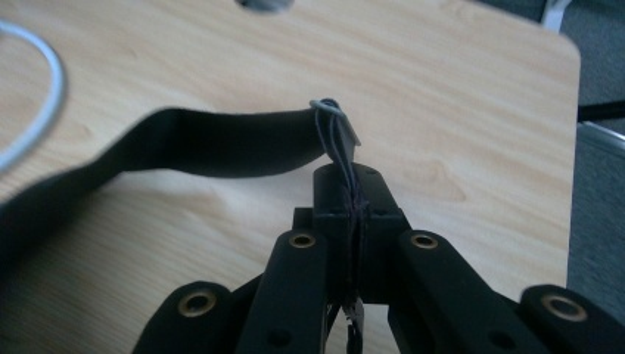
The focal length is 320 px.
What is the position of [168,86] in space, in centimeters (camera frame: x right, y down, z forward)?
(-9.1, -5.7, 20.2)

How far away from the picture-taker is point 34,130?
179 millimetres

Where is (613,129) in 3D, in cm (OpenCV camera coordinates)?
(97.9, -15.4, 103.3)

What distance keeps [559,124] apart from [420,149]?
10.7 cm

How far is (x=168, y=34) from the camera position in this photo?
22.2 centimetres

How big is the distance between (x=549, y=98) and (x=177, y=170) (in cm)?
25.8

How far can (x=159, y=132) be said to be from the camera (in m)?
0.167

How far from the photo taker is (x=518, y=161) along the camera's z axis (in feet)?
0.667

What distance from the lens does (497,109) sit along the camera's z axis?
221 mm

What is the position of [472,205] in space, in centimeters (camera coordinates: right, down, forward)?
(9.4, 1.7, 18.6)

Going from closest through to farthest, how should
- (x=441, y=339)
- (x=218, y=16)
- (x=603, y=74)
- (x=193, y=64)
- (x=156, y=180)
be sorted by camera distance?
(x=441, y=339)
(x=156, y=180)
(x=193, y=64)
(x=218, y=16)
(x=603, y=74)

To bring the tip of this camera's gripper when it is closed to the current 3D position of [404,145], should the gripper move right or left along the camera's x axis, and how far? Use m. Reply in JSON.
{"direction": "right", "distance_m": 0.049}

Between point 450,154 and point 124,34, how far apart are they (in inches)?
9.11

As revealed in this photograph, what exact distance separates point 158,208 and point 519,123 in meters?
0.234

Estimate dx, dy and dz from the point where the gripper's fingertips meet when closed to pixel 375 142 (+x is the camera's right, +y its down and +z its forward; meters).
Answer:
(0.030, -0.028, 0.086)

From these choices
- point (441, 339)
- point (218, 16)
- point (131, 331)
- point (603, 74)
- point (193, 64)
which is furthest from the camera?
point (603, 74)

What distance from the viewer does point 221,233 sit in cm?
16.5

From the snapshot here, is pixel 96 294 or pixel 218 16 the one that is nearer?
pixel 96 294

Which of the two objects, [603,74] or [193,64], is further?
[603,74]

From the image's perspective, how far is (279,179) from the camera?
18.2 cm

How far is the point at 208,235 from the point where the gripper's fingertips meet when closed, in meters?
0.084

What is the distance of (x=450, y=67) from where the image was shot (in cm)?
23.4

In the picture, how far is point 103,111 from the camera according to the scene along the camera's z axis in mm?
190

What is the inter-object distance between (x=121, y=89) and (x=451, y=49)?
23.3cm

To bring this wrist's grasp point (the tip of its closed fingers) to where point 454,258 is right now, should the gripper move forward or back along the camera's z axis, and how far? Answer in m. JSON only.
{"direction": "back", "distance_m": 0.045}

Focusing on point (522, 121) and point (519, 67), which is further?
point (519, 67)

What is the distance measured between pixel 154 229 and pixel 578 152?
1224 mm
